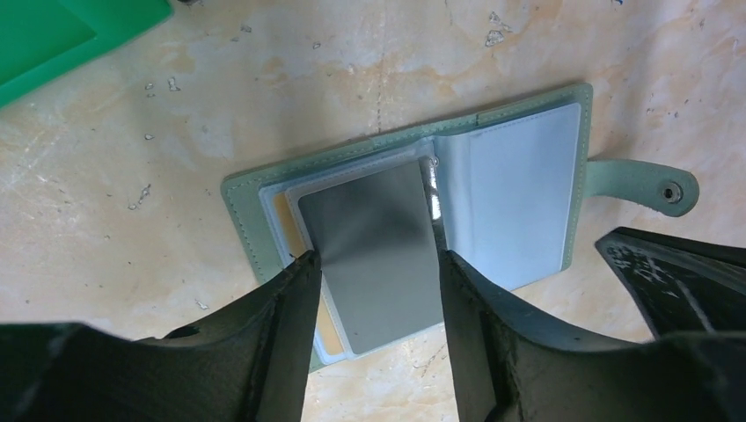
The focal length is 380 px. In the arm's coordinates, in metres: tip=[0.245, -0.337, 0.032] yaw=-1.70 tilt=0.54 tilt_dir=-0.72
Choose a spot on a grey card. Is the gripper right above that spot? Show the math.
Grey card: at (366, 215)
Where the gripper would land: (370, 245)
Error right in the picture: about -0.002 m
Error up in the picture: about 0.014 m
Picture right, in the arm's axes = (cos(yaw), sin(yaw)) = (cos(-1.70), sin(-1.70)) = (-0.129, -0.992)
Picture up, in the arm's axes = (-sin(yaw), cos(yaw)) = (0.992, -0.129)
Move = error right * picture right + error up * picture up = -0.002 * (-0.129, -0.992) + 0.014 * (0.992, -0.129) = (0.014, 0.000) m
New position = tip + move = (0.245, -0.337) + (0.014, 0.000) = (0.259, -0.337) m
Length of the move = sqrt(0.014^2 + 0.000^2) = 0.014 m
Lined up (within 0.02 m)? 0.014 < 0.02, so yes
